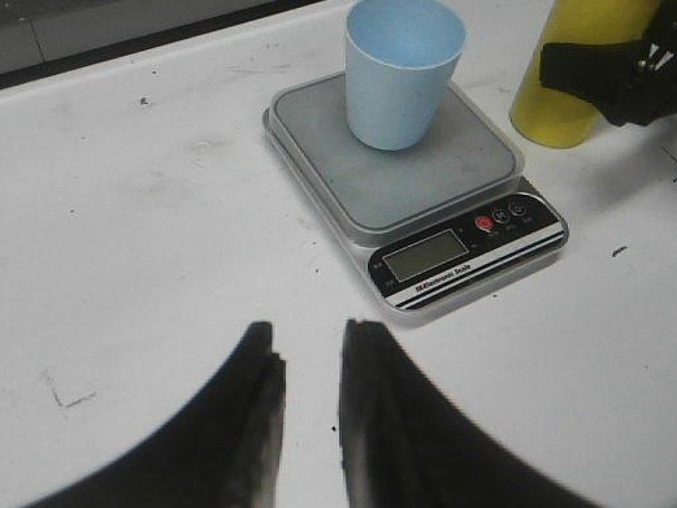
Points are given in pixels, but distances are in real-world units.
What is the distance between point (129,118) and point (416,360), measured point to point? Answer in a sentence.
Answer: A string stretched from point (129,118) to point (416,360) would measure 11.3 inches.
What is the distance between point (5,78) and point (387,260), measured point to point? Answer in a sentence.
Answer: The distance of point (5,78) from point (387,260) is about 13.5 inches.
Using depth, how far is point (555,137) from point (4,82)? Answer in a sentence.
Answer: Taking depth into account, point (555,137) and point (4,82) are 17.2 inches apart.
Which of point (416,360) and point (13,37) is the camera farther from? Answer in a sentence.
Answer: For point (416,360) versus point (13,37), the deeper object is point (13,37).
